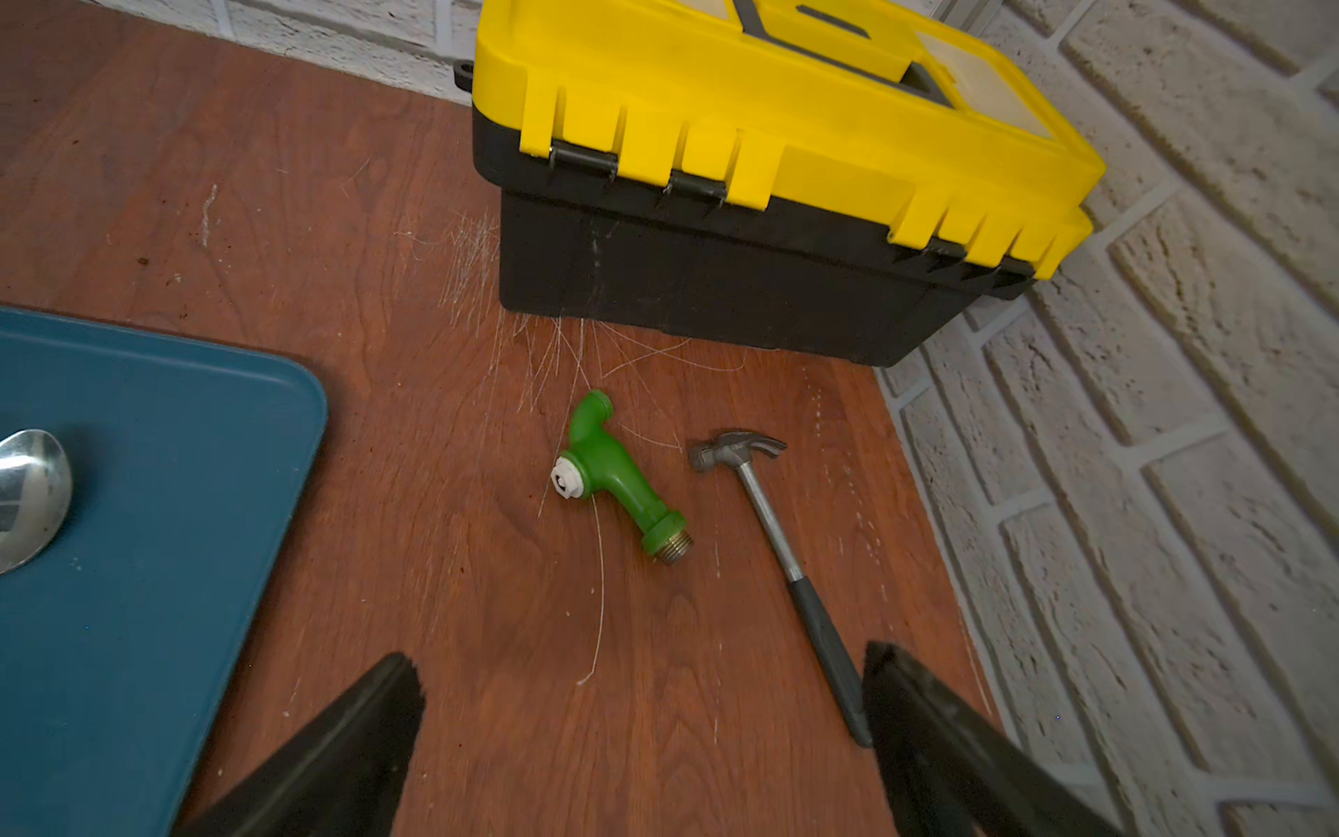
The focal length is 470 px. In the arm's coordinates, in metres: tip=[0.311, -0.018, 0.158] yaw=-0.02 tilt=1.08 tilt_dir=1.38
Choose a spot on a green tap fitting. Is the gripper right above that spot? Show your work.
Green tap fitting: pixel (614, 480)
Spot straight below the gripper: (551, 715)
Error right in the image ~ 0.018 m
Error up in the image ~ 0.099 m
Image right, in the arm's axes = (cos(yaw), sin(yaw)) = (cos(-0.02), sin(-0.02)) = (1.000, -0.020)
Image up, in the arm's axes = (-sin(yaw), cos(yaw)) = (0.020, 1.000)
Move = error right * image right + error up * image up = 0.018 * (1.000, -0.020) + 0.099 * (0.020, 1.000) = (0.020, 0.099) m
Goal = tip + move = (0.311, -0.018) + (0.020, 0.099) = (0.331, 0.081) m
Distance to move = sqrt(0.020**2 + 0.099**2) = 0.101 m
Lined up (within 0.02 m)? 0.101 >= 0.02, so no
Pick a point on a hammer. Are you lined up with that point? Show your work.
Hammer: pixel (767, 506)
Spot straight below the gripper: (551, 715)
Error right in the image ~ 0.117 m
Error up in the image ~ 0.105 m
Image right, in the arm's axes = (cos(yaw), sin(yaw)) = (cos(-0.02), sin(-0.02)) = (1.000, -0.020)
Image up, in the arm's axes = (-sin(yaw), cos(yaw)) = (0.020, 1.000)
Move = error right * image right + error up * image up = 0.117 * (1.000, -0.020) + 0.105 * (0.020, 1.000) = (0.119, 0.103) m
Goal = tip + move = (0.311, -0.018) + (0.119, 0.103) = (0.430, 0.085) m
Distance to move = sqrt(0.119**2 + 0.103**2) = 0.157 m
Lined up (within 0.02 m)? 0.157 >= 0.02, so no
